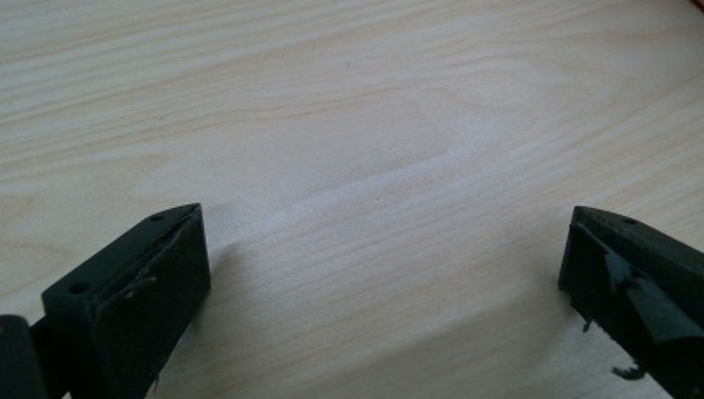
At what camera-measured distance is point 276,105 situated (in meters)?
0.120

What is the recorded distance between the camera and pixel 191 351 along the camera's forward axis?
0.090m

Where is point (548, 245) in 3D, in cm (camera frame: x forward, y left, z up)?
(10.0, -5.5, -1.3)

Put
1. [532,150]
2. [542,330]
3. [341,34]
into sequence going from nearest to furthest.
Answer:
[542,330] → [532,150] → [341,34]

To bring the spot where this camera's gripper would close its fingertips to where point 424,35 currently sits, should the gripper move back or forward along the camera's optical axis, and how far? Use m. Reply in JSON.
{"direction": "forward", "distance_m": 0.019}

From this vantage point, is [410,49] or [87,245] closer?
[87,245]

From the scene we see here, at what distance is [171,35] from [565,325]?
15.9 centimetres

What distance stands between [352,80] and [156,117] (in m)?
0.066

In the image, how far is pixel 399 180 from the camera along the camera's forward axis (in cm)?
10.9

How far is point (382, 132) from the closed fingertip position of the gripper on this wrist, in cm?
2.9

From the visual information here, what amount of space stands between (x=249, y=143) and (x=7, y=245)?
0.073 metres

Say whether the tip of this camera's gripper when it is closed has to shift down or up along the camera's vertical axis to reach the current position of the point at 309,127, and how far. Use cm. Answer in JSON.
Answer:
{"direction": "up", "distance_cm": 3.1}

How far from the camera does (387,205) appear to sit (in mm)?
105

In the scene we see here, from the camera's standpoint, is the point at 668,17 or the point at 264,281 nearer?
the point at 264,281

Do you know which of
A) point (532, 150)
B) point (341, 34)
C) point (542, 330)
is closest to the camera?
point (542, 330)

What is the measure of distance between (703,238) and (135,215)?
0.162 m

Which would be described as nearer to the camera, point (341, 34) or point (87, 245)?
point (87, 245)

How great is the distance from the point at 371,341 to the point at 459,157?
0.060 m

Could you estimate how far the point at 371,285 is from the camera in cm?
9.6

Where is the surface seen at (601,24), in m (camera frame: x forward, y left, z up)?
(0.135, -0.094, 0.066)

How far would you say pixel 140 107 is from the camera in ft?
0.394

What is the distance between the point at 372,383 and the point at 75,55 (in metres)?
0.150

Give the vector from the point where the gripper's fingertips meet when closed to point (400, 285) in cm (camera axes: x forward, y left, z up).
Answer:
(-1.7, -0.3, -1.5)

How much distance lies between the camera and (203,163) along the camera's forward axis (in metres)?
0.111

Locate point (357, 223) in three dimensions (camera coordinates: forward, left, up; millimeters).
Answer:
(103, -2, -7)

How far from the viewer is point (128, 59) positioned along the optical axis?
12.9 cm

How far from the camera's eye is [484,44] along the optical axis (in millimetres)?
131
